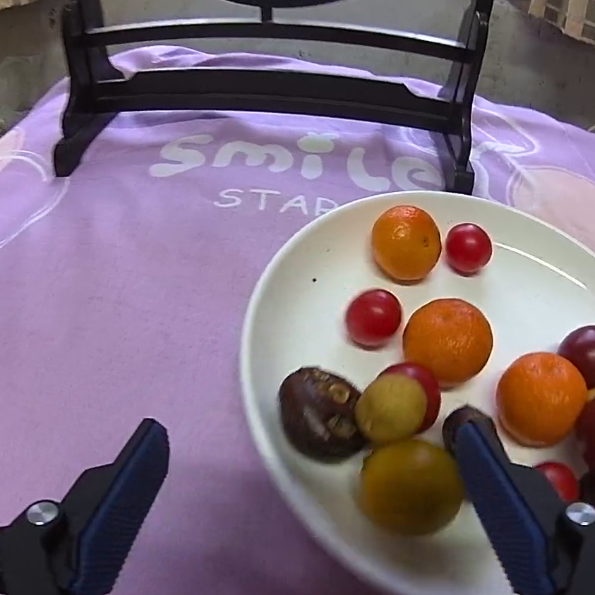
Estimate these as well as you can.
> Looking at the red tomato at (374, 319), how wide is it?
about 0.031 m
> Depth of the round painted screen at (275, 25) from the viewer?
about 0.292 m
